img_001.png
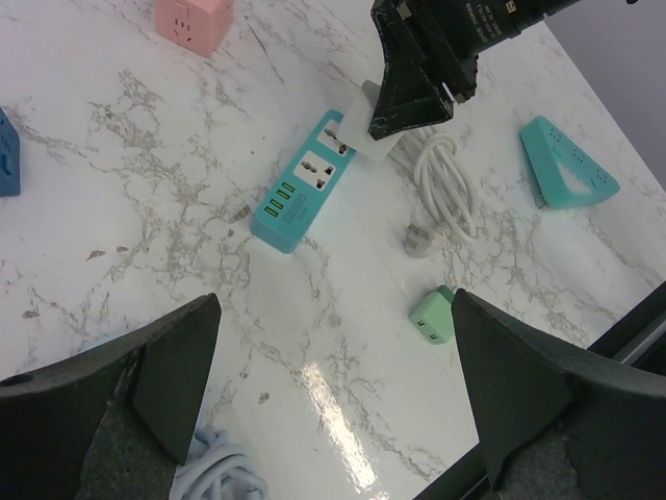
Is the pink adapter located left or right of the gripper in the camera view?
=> left
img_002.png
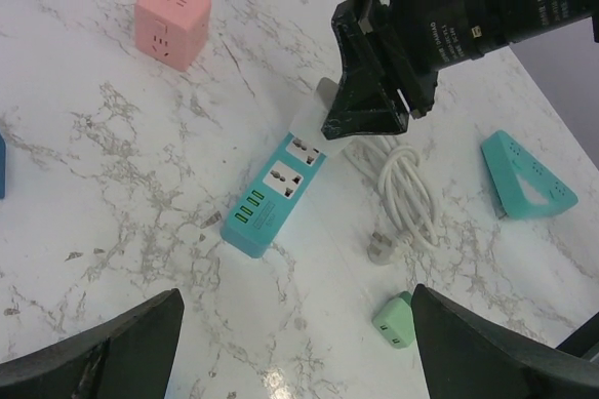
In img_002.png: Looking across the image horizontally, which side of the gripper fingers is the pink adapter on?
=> left
